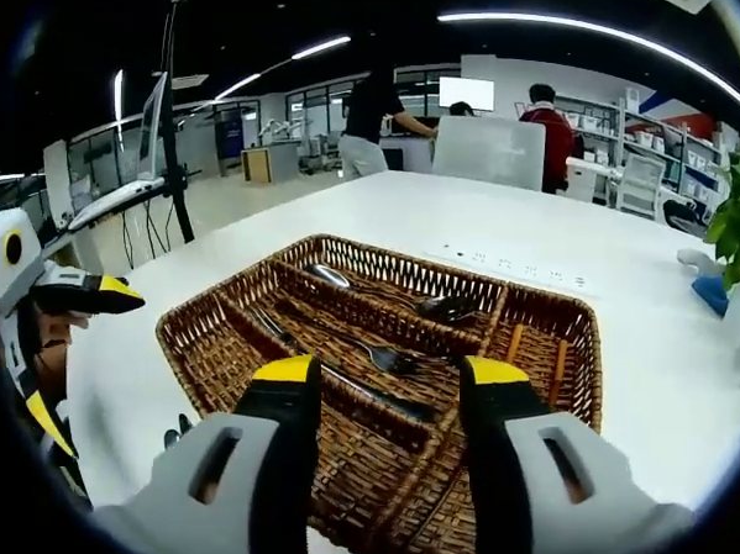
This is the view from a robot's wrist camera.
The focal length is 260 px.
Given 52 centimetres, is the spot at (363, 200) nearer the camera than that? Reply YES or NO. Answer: NO.
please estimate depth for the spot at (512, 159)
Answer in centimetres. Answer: 78.5 centimetres.
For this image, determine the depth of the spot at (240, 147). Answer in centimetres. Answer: 494.6 centimetres.
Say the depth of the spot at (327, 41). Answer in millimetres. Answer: 2872 millimetres.
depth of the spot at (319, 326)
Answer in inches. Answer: 10.4 inches.
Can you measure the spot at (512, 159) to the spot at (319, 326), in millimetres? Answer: 904 millimetres.
